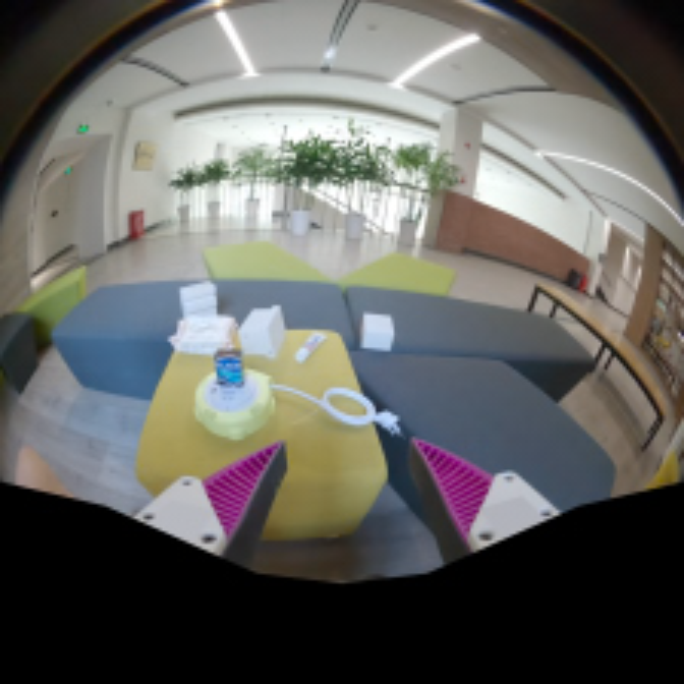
**Question:** As seen in the photo, which lies farther from the camera: the spot at x=325, y=264 or the spot at x=465, y=218? Answer in a sentence.
**Answer:** Of the spot at x=325, y=264 and the spot at x=465, y=218, the one farther from the camera is the spot at x=465, y=218.

**Question:** From this vantage point, how far off is the spot at x=282, y=438? Answer in a sentence.
**Answer:** The range from the camera to the spot at x=282, y=438 is 0.40 m.

**Question:** Measure the straight-line distance from the spot at x=465, y=218 to the spot at x=493, y=291. Answer in a sentence.
**Answer:** The vector from the spot at x=465, y=218 to the spot at x=493, y=291 has a length of 2.06 m.

